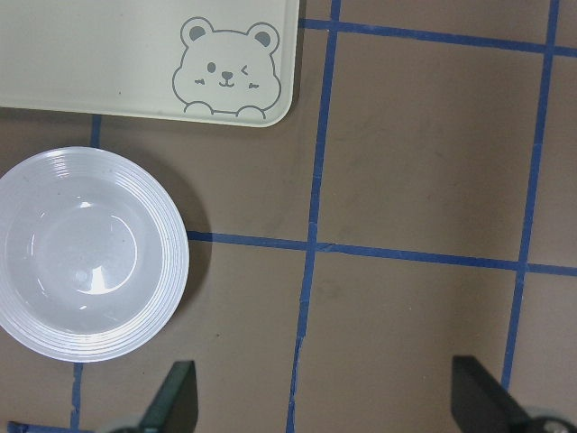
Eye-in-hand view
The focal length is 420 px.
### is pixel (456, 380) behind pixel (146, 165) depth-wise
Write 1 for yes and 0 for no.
0

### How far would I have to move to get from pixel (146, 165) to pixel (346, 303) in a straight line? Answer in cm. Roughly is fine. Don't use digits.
Twenty-seven centimetres.

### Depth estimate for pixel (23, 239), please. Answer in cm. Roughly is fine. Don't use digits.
Forty-four centimetres.

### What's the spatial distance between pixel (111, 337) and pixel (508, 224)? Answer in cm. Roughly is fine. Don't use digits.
Forty-five centimetres.

